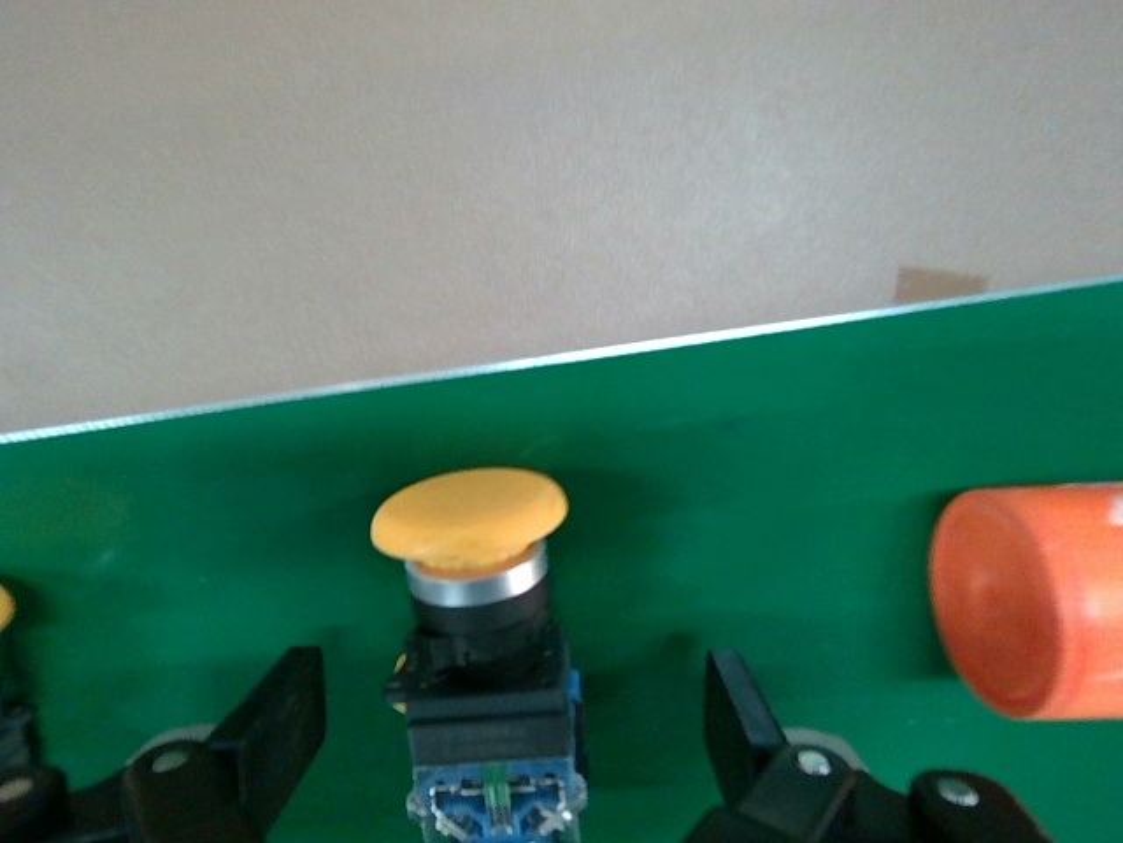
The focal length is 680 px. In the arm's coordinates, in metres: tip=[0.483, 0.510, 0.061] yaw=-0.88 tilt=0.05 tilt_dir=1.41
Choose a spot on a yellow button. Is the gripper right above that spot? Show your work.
Yellow button: pixel (469, 615)
Spot straight below the gripper: (521, 671)
Gap right in the picture ≈ -0.009 m
Gap up in the picture ≈ 0.023 m
Picture right, in the arm's axes = (cos(yaw), sin(yaw)) = (cos(-0.88), sin(-0.88)) = (0.637, -0.771)
Picture up, in the arm's axes = (-sin(yaw), cos(yaw)) = (0.771, 0.637)
Move = gap right × picture right + gap up × picture up = -0.009 × (0.637, -0.771) + 0.023 × (0.771, 0.637) = (0.012, 0.022) m
Target = tip + move = (0.483, 0.510) + (0.012, 0.022) = (0.495, 0.532) m
Length of the move = √(0.012² + 0.022²) = 0.025 m
Lined up (within 0.02 m)? 0.025 ≥ 0.02, so no
